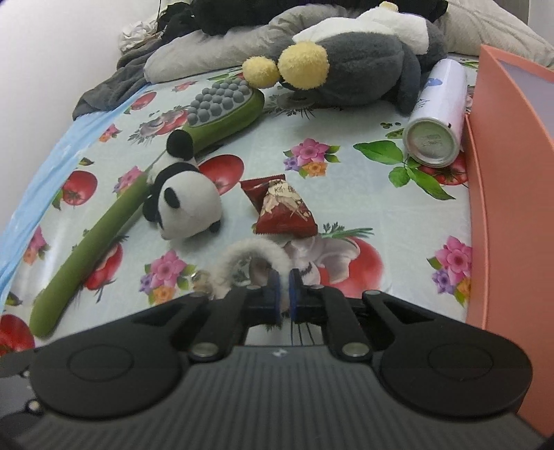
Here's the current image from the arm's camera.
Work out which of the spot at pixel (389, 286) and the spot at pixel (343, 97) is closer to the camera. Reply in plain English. The nearer one is the spot at pixel (389, 286).
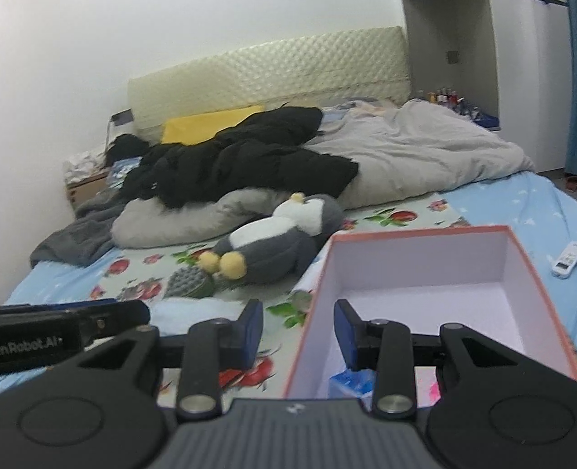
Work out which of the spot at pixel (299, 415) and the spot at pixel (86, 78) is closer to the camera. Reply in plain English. The nearer one is the spot at pixel (299, 415).
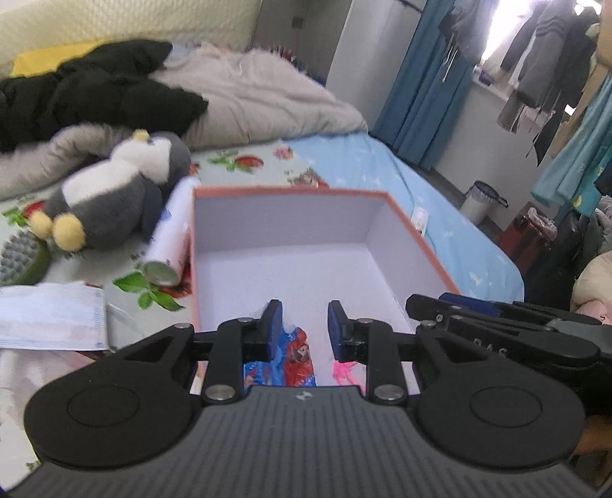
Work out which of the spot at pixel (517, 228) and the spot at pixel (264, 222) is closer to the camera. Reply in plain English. The nearer one is the spot at pixel (264, 222).
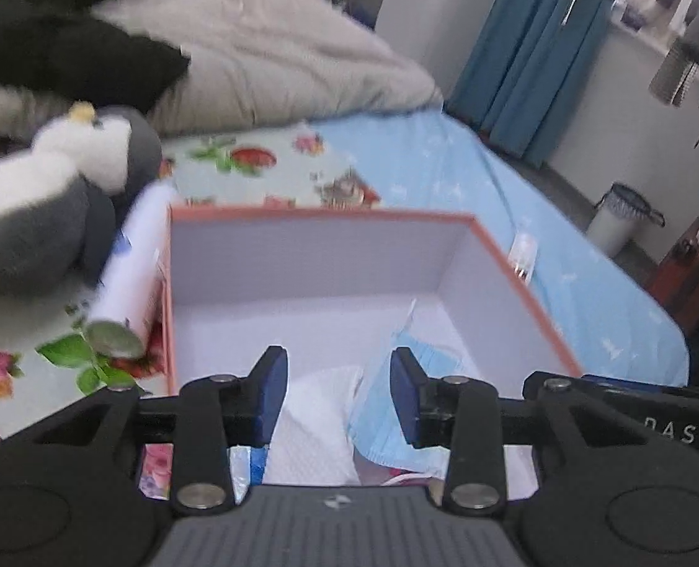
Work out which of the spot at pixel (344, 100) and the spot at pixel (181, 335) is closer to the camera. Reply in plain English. The nearer one is the spot at pixel (181, 335).
